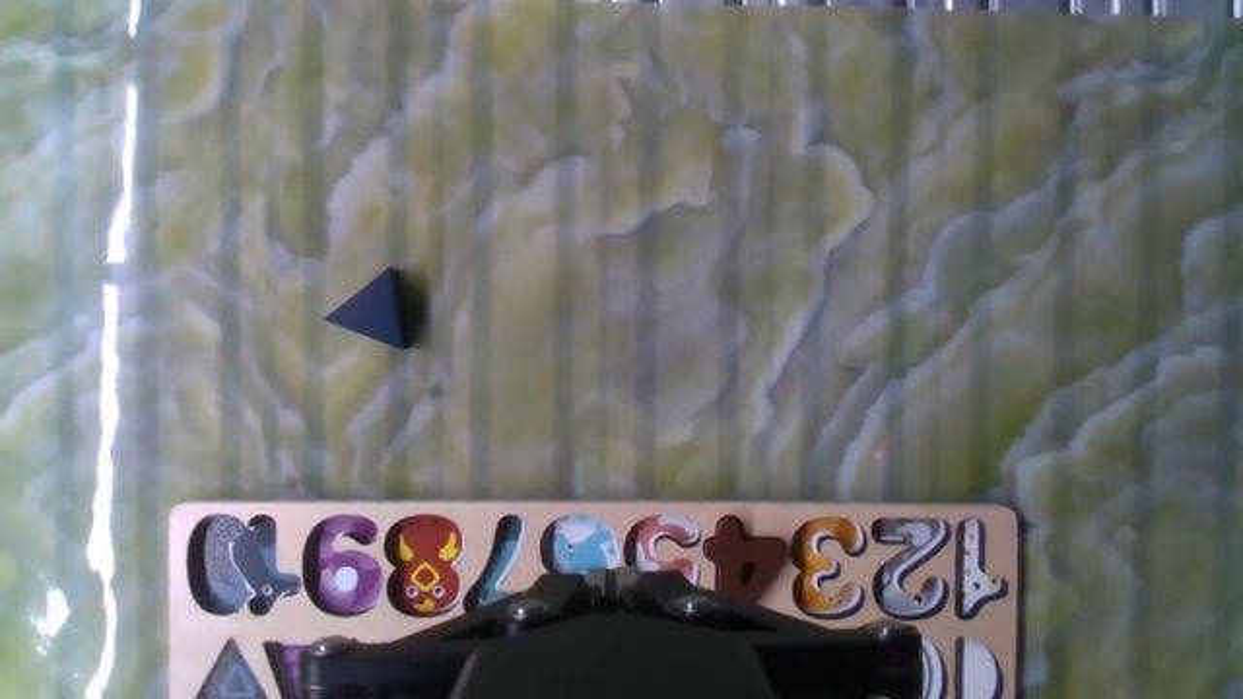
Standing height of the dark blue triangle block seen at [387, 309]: 0.6 inches
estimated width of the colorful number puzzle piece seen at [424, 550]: 1.1 inches
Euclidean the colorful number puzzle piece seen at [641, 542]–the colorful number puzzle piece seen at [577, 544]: 1.2 inches
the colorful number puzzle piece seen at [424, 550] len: 1.9 inches
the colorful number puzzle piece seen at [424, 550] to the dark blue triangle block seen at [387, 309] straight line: 4.6 inches
